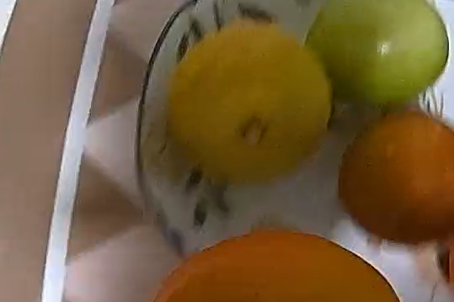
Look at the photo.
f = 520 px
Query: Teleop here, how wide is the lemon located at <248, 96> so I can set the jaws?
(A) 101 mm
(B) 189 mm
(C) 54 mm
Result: C
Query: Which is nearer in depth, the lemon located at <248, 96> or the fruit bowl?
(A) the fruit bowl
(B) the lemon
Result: B
